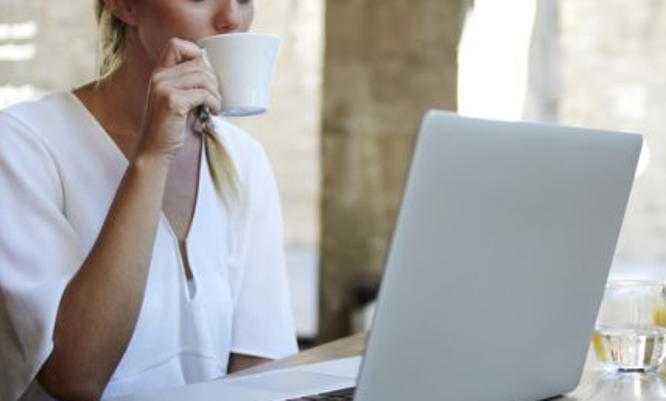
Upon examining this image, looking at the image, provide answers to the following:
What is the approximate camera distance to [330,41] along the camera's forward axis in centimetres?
499

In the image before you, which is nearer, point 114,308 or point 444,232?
point 444,232

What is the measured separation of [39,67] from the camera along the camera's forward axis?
5726 millimetres

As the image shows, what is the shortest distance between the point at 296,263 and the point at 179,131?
3.99 meters

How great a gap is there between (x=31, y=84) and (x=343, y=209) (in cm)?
168

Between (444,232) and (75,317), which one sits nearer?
(444,232)

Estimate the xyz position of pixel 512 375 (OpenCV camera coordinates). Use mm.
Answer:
(158, 154, 1100)

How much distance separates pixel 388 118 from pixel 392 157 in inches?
6.0

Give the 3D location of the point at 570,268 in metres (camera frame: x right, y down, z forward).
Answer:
(0.22, 0.06, 1.15)

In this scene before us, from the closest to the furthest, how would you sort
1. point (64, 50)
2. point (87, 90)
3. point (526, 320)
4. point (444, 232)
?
point (444, 232)
point (526, 320)
point (87, 90)
point (64, 50)

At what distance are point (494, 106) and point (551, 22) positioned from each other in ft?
1.34

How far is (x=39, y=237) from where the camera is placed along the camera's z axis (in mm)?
1459

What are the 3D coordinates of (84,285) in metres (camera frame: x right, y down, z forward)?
(-0.27, 0.09, 1.39)

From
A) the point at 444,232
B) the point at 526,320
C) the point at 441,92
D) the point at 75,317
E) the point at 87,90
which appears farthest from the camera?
the point at 441,92

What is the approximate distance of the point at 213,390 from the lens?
3.81 feet

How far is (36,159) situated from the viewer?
1535 mm

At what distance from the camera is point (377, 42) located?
16.0 ft

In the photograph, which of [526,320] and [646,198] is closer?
[526,320]

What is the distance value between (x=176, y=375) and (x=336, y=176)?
3.42 meters

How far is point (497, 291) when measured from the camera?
103cm

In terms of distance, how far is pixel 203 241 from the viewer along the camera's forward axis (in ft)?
5.37

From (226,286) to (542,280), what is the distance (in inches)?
25.4

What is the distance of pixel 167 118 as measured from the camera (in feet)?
4.52
